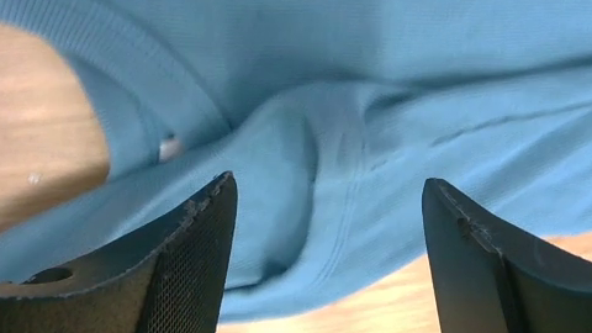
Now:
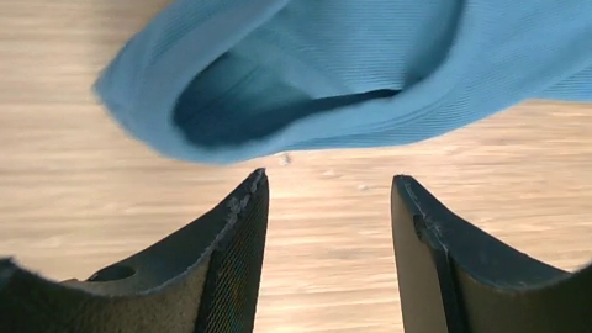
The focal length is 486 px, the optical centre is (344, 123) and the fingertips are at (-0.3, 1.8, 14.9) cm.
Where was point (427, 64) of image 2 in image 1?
[284, 258]
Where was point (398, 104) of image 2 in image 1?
[260, 294]
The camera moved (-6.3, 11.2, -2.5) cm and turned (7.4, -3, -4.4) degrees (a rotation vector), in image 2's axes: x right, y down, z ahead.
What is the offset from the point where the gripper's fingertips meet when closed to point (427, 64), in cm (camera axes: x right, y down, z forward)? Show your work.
In image 1: (284, 258)
Lens distortion: small
With the camera's turn undone = (284, 258) rotated by (-7.4, 3, 4.4) degrees = (295, 323)
Disparity in y = 323 - 64 = 259 px
Pixels from centre = 323 - 123 = 200 px
Depth = (focal length × move down - pixels from centre × move ahead) / disparity = (486 × 11.2 - 200 × (-2.5)) / 259 = (5443.2 - (-500)) / 259 = 5943.2 / 259 = 22.9 cm
Right of the camera = (x - centre x) × depth / focal length = (427 - 344) × 22.9 / 486 = 3.9 cm
Down from the camera = (y - centre y) × depth / focal length = (64 - 123) × 22.9 / 486 = -2.8 cm
From the fingertips = (right, down, depth) - fingertips = (3.9, -2.8, 22.9) - (-0.3, 1.8, 14.9) = (4.2, -4.6, 8.0) cm
Would closing now pinch that exact spot? no
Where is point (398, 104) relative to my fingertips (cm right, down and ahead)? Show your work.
In image 1: (260, 294)
Lens distortion: small
With the camera's turn undone = (260, 294) rotated by (-7.4, 3, 4.4) degrees = (266, 360)
Disparity in y = 360 - 104 = 256 px
Pixels from centre = 360 - 123 = 237 px
Depth = (focal length × move down - pixels from centre × move ahead) / disparity = (486 × 11.2 - 237 × (-2.5)) / 256 = (5443.2 - (-592.5)) / 256 = 6035.7 / 256 = 23.6 cm
Right of the camera = (x - centre x) × depth / focal length = (398 - 344) × 23.6 / 486 = 2.6 cm
Down from the camera = (y - centre y) × depth / focal length = (104 - 123) × 23.6 / 486 = -0.9 cm
From the fingertips = (right, down, depth) - fingertips = (2.6, -0.9, 23.6) - (-0.3, 1.8, 14.9) = (2.9, -2.7, 8.7) cm
Would closing now pinch that exact spot? no
